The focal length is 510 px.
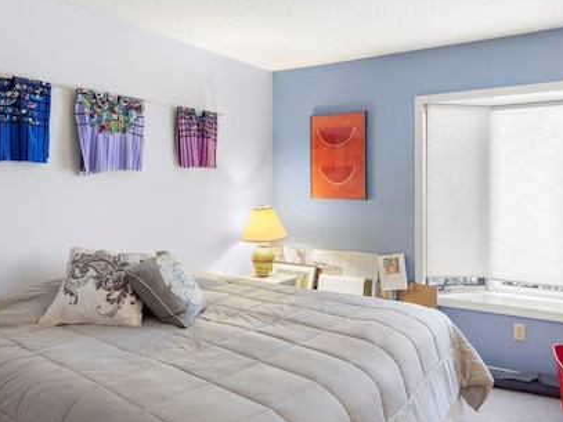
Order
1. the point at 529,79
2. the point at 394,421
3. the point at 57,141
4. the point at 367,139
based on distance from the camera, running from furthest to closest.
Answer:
the point at 367,139, the point at 529,79, the point at 57,141, the point at 394,421

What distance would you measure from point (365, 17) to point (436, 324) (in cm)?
197

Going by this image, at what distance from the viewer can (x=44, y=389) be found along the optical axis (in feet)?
5.35

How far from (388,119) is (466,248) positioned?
1.20m

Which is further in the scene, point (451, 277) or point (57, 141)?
point (451, 277)

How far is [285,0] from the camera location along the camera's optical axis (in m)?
3.04

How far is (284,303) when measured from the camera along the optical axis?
107 inches

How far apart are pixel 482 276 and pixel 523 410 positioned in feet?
3.86

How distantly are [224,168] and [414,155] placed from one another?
5.01 ft

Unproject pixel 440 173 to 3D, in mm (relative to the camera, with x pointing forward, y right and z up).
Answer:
(4031, 1247, 285)

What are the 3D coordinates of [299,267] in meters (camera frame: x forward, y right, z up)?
(4.31, 0.15, -0.49)

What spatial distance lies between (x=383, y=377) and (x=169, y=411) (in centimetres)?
84

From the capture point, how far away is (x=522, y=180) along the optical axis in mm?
3943

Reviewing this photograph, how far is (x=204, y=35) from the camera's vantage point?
3.69m

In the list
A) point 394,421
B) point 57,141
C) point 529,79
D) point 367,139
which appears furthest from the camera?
point 367,139

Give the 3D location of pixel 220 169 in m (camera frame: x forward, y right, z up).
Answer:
(4.20, -0.50, 0.33)

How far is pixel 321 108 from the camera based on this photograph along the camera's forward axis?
4482 mm

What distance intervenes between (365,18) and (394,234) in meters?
1.65

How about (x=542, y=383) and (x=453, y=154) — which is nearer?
(x=542, y=383)

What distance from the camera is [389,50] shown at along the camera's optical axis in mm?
4039

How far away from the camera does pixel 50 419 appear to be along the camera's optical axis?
1525 millimetres

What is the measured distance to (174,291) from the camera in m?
2.46
